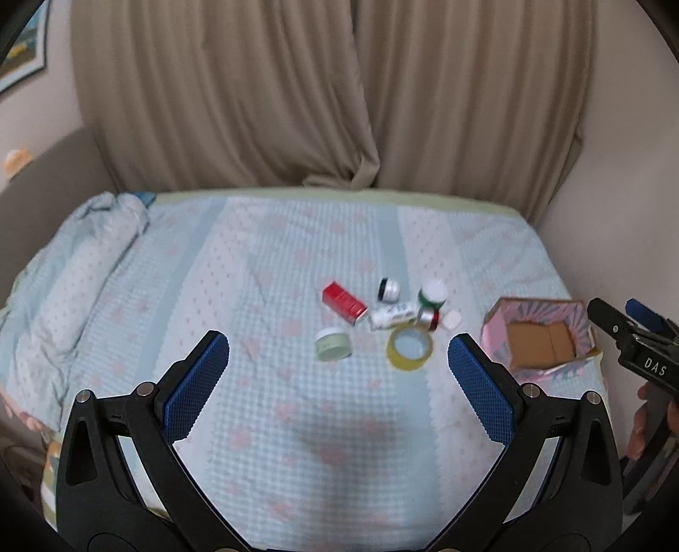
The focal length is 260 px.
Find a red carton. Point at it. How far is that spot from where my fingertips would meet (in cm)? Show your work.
Where the fingertips would meet: pixel (339, 330), depth ≈ 13.1 cm
Red carton: pixel (344, 298), depth ≈ 56.8 cm
Ahead = object depth - fingertip depth = 56.8 - 13.1 = 43.7 cm
Right of the fingertips ≈ 0.9 cm
Down from the fingertips ≈ 4.5 cm
Distance = √(ahead² + right² + down²) = √(43.7² + 0.9² + 4.5²) = 43.9 cm
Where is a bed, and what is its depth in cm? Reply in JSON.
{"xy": [272, 446], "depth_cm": 37.0}
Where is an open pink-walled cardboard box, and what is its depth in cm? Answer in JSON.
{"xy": [548, 336], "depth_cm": 51.7}
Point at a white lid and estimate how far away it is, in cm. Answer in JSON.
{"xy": [433, 294], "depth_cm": 57.2}
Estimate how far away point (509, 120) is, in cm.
74.7
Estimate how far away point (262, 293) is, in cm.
60.8
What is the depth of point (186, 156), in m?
0.858
